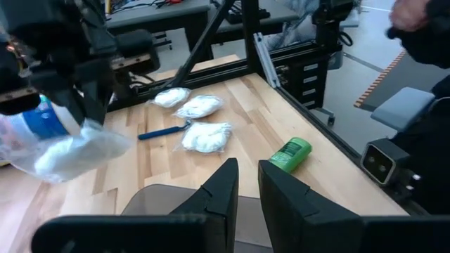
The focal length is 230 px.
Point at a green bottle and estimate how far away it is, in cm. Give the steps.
Location: (291, 154)
Edge pixels: (283, 146), (300, 163)
Span in the image = √((300 - 283)² + (163 - 146)²) = 24 px
Actual span ≈ 3.5 cm
Distance from the camera = focal length × actual span / span in the image = 230 × 3.5 / 24 = 33.5 cm
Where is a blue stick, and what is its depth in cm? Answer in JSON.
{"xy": [163, 131], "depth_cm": 47.2}
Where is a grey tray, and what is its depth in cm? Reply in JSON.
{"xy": [158, 199], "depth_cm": 26.2}
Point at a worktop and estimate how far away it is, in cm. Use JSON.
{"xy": [245, 119], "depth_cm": 47.3}
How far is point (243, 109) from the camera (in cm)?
50.5
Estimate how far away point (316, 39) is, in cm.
68.7
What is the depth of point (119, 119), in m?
0.543
